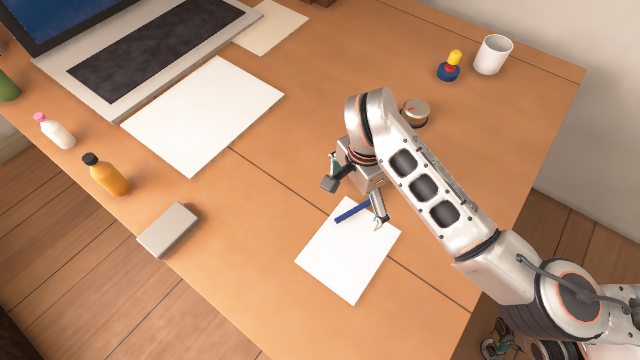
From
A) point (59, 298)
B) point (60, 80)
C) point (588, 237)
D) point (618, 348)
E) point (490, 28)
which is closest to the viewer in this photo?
point (618, 348)

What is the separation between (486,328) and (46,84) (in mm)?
1983

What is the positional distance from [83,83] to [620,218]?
2.441 metres

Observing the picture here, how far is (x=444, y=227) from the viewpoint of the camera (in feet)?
1.420

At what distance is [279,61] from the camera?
3.720 feet

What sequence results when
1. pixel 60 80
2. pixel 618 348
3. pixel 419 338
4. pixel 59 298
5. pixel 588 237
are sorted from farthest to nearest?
pixel 588 237 → pixel 59 298 → pixel 60 80 → pixel 419 338 → pixel 618 348

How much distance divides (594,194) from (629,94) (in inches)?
23.64

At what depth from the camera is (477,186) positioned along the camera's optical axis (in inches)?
34.85

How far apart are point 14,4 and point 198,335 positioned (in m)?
1.373

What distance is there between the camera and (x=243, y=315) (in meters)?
0.711

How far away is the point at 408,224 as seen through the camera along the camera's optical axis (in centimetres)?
82.5

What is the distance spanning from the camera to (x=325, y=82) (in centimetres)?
108.3

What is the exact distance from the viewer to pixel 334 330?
69.8cm

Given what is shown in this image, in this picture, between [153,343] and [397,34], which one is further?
[153,343]

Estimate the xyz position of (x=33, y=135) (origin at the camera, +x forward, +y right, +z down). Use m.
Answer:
(0.956, -0.844, -0.131)

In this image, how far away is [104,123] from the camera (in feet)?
3.222

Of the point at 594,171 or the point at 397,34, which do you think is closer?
the point at 397,34

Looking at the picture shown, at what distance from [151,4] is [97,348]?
4.832ft

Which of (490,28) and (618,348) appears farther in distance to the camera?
(490,28)

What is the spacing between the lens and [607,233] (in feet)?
5.695

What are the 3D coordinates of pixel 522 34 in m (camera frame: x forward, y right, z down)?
(1.355, 0.846, -0.608)

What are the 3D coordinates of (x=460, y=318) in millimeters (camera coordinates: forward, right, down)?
(713, 309, 304)

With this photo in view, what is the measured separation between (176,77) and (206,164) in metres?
0.375
